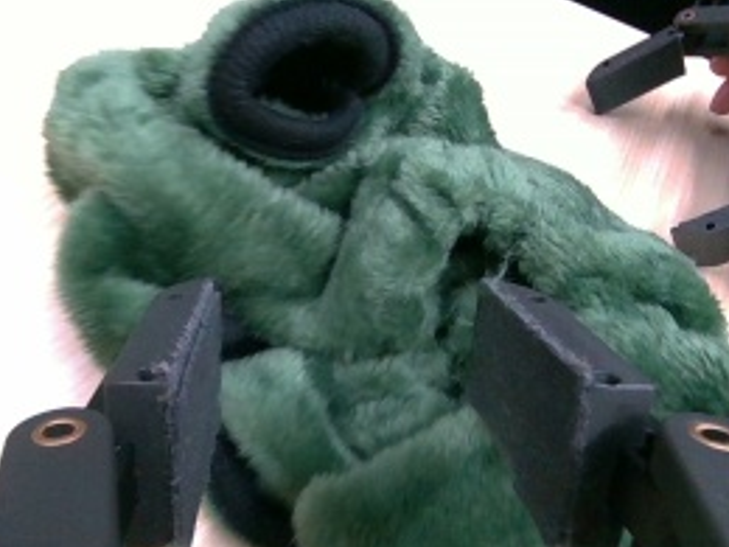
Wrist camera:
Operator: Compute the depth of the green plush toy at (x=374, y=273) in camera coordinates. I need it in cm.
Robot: 14.5 cm.
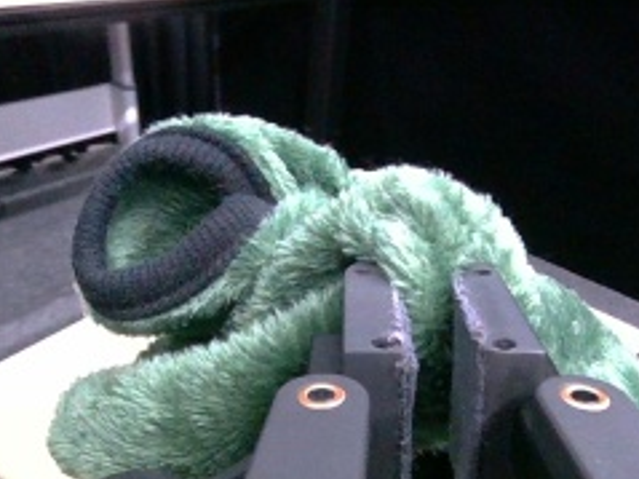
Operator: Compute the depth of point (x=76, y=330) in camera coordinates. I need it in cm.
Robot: 54.5 cm.
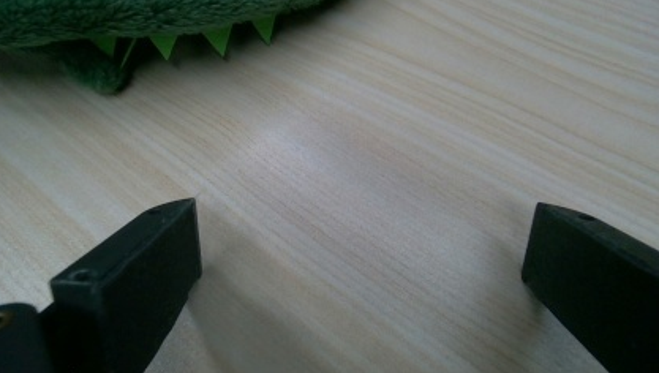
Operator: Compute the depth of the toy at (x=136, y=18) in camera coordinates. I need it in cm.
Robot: 10.6 cm.
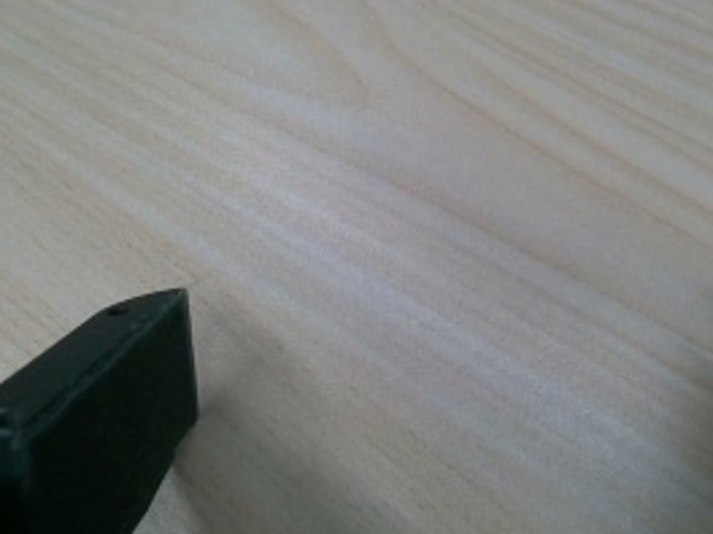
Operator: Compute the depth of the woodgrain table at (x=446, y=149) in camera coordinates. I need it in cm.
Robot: 12.3 cm.
